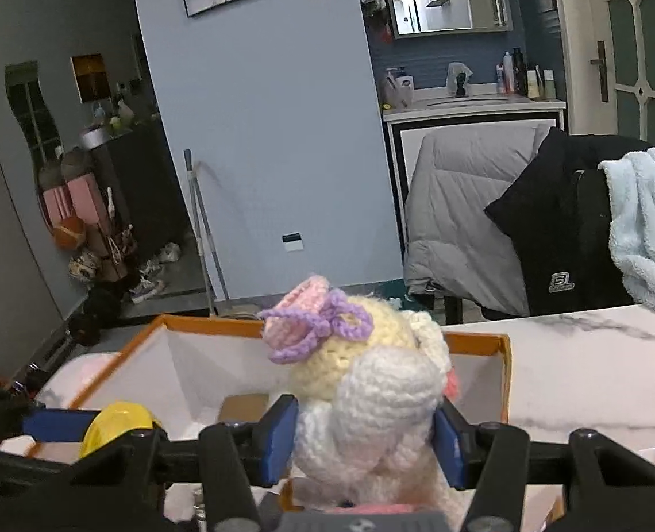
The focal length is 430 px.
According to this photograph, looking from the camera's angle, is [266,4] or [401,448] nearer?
[401,448]

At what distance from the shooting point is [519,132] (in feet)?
2.335

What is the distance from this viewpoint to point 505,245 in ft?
2.397

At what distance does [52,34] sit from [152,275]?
196.7 cm

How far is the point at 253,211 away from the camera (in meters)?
1.874

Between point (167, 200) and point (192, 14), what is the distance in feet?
6.373

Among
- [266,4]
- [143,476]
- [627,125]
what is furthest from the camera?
[266,4]

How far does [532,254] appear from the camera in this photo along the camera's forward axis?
68.0 centimetres

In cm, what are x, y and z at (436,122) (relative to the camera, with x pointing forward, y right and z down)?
(168.0, 44.2, -60.4)

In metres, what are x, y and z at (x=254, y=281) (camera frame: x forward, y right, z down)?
(2.035, -0.349, 0.069)

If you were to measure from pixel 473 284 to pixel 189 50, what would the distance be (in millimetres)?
1504

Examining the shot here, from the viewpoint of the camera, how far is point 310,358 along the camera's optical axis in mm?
131

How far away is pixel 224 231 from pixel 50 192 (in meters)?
1.508

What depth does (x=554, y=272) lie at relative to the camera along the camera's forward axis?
0.645 meters

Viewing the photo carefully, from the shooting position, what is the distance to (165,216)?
3.185m

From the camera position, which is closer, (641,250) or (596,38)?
(641,250)

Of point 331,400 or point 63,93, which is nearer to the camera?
point 331,400

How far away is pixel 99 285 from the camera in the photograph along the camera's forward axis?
8.390 feet

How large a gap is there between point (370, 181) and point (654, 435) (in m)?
1.591

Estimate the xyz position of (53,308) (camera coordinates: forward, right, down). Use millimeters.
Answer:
(2305, -1733, 224)

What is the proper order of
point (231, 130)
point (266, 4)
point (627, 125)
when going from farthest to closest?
point (231, 130) > point (266, 4) > point (627, 125)

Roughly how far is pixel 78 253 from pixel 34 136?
2.797ft

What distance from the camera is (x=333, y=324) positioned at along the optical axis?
0.429 feet
